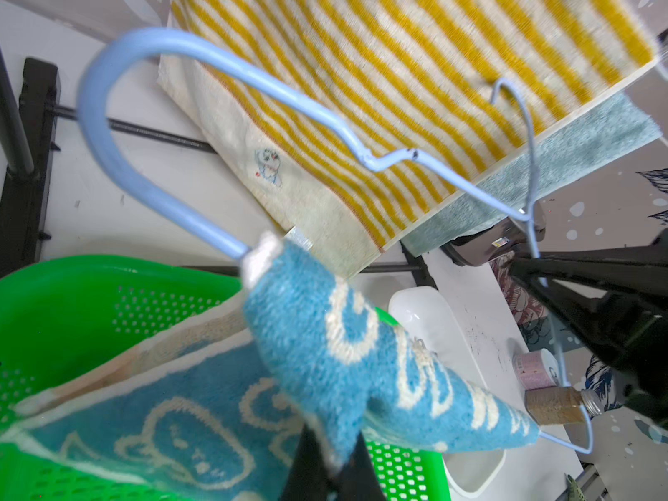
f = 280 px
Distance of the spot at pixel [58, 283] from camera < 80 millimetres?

No

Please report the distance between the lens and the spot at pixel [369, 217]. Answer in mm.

That's 330 millimetres.

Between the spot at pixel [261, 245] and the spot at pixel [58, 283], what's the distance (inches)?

The distance is about 7.9 inches.

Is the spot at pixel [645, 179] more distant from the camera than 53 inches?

No

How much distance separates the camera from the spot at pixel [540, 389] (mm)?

Roughly 605 millimetres.

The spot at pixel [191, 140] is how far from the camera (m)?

Somewhere near 0.396 metres.

